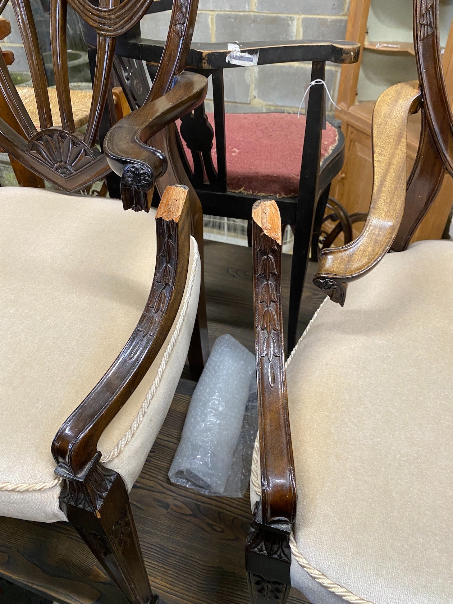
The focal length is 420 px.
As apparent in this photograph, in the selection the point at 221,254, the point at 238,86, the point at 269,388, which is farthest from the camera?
the point at 238,86

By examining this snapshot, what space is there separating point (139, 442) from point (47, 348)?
0.53 feet

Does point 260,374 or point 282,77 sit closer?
point 260,374

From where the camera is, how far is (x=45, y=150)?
771 mm

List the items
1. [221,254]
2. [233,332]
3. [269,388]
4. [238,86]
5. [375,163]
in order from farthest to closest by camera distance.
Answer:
1. [238,86]
2. [221,254]
3. [233,332]
4. [375,163]
5. [269,388]

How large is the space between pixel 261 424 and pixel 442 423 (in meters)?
0.19

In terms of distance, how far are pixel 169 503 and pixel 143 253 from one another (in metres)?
0.52

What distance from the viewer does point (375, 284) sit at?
625mm

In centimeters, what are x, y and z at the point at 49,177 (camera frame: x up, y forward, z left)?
(23, 79, 33)

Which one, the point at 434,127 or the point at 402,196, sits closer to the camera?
the point at 402,196

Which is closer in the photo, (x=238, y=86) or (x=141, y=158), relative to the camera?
(x=141, y=158)

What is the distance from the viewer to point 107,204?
2.58 ft

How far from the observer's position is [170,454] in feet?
3.07

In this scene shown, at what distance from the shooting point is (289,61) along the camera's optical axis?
0.73m

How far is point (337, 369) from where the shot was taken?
0.49m

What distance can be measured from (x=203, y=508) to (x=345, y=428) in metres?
0.53

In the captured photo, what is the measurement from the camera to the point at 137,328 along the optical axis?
0.51m

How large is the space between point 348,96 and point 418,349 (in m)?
1.48

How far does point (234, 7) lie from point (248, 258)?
1046 millimetres

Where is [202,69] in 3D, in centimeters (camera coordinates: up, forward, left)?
(44, 80, 5)

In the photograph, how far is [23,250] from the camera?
68 cm

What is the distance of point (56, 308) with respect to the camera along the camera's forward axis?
57 centimetres

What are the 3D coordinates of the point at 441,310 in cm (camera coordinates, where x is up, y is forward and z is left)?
(-1, 56, -29)
